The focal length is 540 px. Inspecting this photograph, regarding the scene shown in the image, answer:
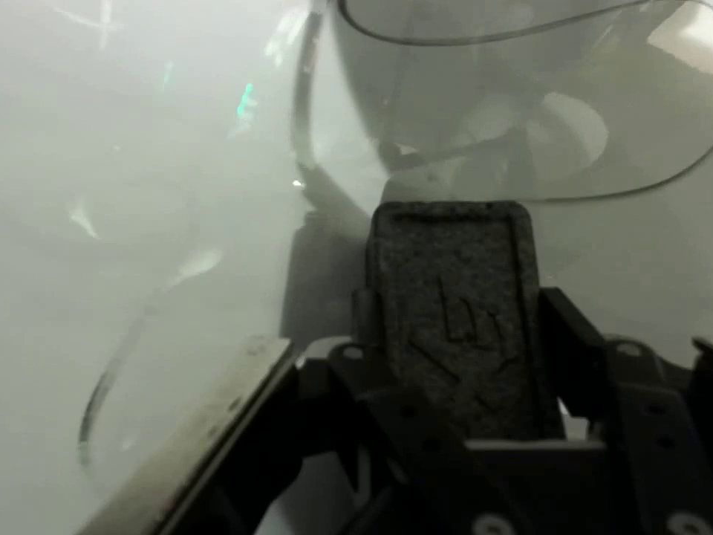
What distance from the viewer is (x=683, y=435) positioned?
9.0 cm

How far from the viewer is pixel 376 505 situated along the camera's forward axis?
0.275ft

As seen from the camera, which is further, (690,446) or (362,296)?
(362,296)

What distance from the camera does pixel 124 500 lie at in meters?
0.082

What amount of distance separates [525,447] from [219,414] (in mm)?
55

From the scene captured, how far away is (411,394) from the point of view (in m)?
0.100

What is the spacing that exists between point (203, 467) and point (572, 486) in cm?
5.9

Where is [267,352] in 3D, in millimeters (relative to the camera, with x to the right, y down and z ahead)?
(-19, 18, 119)

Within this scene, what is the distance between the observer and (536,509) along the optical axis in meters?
0.083

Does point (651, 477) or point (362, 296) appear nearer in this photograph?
point (651, 477)

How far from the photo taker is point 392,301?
5.72 inches

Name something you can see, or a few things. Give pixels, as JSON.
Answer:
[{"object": "eraser", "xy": [452, 259]}]

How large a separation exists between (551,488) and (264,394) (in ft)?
0.177

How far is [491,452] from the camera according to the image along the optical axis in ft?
0.310

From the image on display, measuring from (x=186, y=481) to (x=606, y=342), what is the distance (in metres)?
0.097

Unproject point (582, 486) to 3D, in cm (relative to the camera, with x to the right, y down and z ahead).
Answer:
(3.6, 3.5, 8.7)

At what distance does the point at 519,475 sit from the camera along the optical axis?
0.294ft
